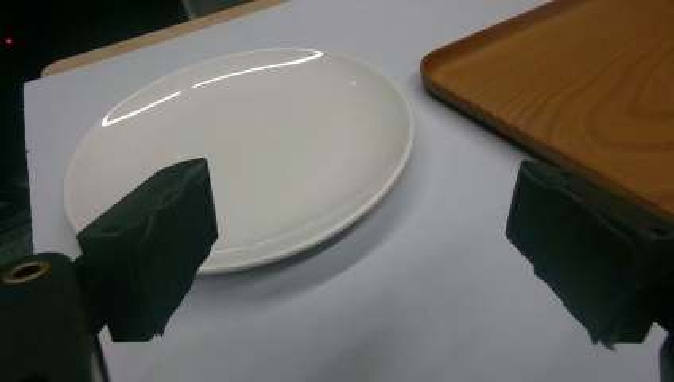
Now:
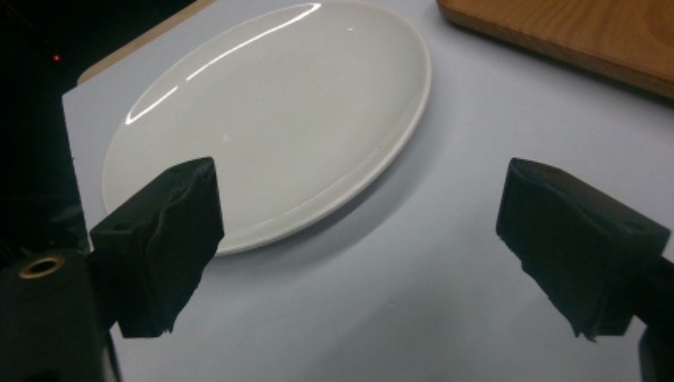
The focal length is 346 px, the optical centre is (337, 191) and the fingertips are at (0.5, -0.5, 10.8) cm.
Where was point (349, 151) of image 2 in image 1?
[331, 192]
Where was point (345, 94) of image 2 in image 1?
[333, 138]
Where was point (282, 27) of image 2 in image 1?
[279, 66]
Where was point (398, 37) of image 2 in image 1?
[386, 96]
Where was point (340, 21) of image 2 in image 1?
[337, 73]
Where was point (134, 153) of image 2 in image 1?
[106, 157]
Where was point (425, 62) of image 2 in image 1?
[408, 124]
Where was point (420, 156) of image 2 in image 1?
[396, 206]
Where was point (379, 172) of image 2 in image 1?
[360, 215]
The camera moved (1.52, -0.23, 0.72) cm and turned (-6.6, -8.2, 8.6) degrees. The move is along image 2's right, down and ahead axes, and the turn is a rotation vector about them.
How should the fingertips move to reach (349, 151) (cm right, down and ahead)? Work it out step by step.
Match in image 1: (331, 192)
Lens distortion: small
With the camera's turn undone = (331, 192) rotated by (6.6, 8.2, -8.6) degrees = (378, 149)
Shift in x = 378 - 349 = 29 px
Pixels from centre = 378 - 337 = 41 px
Depth = (focal length * move right - pixels from centre * move ahead) / shift = (346 * 1.52 - 41 * 0.72) / 29 = (525.92 - 29.52) / 29 = 496.4 / 29 = 17.1 cm
Right of the camera = (x - centre x) * depth / focal length = (349 - 337) * 17.1 / 346 = 0.6 cm
Down from the camera = (y - centre y) * depth / focal length = (151 - 191) * 17.1 / 346 = -2.0 cm
Offset = (right, down, depth) - fingertips = (0.6, -2.0, 17.1) - (0.5, -0.5, 10.8) = (0.1, -1.5, 6.3) cm
Between the fingers? no
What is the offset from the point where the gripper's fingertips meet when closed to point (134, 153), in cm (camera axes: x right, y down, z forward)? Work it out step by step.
Match in image 1: (106, 157)
Lens distortion: small
With the camera's turn undone = (106, 157) rotated by (6.6, 8.2, -8.6) degrees = (164, 150)
Shift in x = 164 - 134 = 30 px
Pixels from centre = 164 - 337 = -173 px
Depth = (focal length * move right - pixels from centre * move ahead) / shift = (346 * 1.52 - (-173) * 0.72) / 30 = (525.92 - (-124.56)) / 30 = 650.48 / 30 = 21.7 cm
Right of the camera = (x - centre x) * depth / focal length = (134 - 337) * 21.7 / 346 = -12.7 cm
Down from the camera = (y - centre y) * depth / focal length = (153 - 191) * 21.7 / 346 = -2.4 cm
Offset = (right, down, depth) - fingertips = (-12.7, -2.4, 21.7) - (0.5, -0.5, 10.8) = (-13.2, -1.9, 10.9) cm
Between the fingers? no
